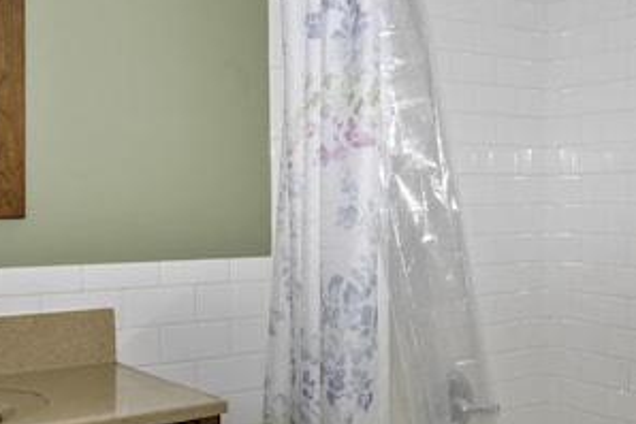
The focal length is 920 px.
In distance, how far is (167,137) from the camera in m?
1.96

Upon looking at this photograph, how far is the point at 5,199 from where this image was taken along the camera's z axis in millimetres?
1772

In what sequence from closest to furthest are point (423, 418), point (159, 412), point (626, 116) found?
point (159, 412) → point (423, 418) → point (626, 116)

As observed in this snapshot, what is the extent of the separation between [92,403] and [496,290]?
133 cm

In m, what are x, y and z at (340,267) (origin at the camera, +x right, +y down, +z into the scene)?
(0.04, 0.10, 1.73)

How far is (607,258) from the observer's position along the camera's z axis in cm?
241

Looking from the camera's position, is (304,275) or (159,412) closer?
(159,412)

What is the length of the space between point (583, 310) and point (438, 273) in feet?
2.79

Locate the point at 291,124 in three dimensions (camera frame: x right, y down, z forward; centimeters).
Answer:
(-5, -17, 181)

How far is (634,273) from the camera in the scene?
7.68 feet

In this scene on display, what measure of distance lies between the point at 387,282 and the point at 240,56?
618 millimetres

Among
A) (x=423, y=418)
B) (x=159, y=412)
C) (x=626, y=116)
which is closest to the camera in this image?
(x=159, y=412)

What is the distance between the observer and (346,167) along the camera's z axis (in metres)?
1.74

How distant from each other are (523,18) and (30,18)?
4.41 feet

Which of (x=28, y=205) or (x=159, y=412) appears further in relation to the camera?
(x=28, y=205)

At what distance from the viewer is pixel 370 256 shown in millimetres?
1721

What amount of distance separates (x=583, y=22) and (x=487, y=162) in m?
0.46

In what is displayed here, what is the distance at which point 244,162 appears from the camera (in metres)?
2.05

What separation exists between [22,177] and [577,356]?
1517 mm

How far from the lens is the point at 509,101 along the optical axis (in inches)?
99.5

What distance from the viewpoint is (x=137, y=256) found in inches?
75.3

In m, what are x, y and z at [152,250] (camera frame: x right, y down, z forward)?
(-0.34, 0.08, 1.93)
